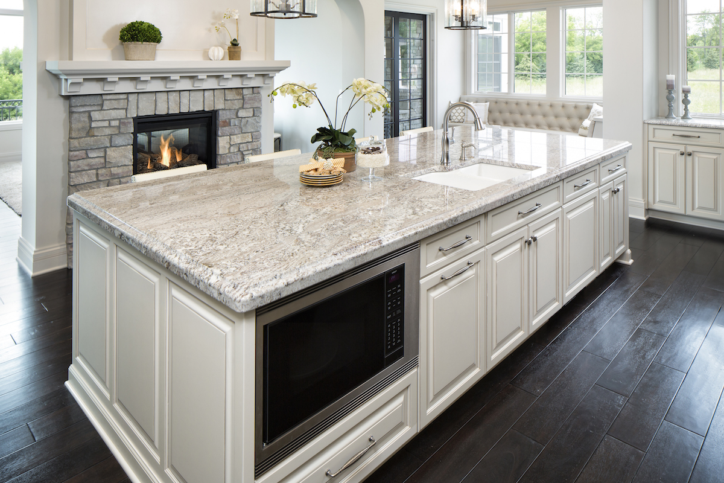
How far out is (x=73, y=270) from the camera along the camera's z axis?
226 centimetres

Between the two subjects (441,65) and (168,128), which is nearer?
(168,128)

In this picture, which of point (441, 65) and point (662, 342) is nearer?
point (662, 342)

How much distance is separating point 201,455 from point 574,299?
2565mm

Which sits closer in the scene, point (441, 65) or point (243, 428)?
point (243, 428)

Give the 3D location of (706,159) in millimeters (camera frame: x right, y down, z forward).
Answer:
(2953, -705, 4496)

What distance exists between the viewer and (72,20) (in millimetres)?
3572

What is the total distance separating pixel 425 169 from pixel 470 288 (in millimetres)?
845

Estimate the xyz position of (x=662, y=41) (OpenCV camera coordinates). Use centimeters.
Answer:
(287, -191, 502)

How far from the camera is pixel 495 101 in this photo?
802 centimetres

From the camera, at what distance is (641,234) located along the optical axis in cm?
455

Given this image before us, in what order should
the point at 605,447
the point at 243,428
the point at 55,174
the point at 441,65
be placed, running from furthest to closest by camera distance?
the point at 441,65
the point at 55,174
the point at 605,447
the point at 243,428

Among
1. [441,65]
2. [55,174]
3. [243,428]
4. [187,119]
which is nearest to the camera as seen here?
[243,428]

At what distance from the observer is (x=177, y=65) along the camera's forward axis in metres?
4.05

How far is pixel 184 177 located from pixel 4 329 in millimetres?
1416

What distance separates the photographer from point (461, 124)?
7988 mm

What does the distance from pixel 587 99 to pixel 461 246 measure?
20.1 feet

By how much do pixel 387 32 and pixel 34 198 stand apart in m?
4.89

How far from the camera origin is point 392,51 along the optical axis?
7090 mm

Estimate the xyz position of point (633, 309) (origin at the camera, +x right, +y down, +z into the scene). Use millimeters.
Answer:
(1620, 406, 3137)

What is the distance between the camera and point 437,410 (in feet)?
6.70

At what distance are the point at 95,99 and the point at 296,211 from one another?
2.60 meters

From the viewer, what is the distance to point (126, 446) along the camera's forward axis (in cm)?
191
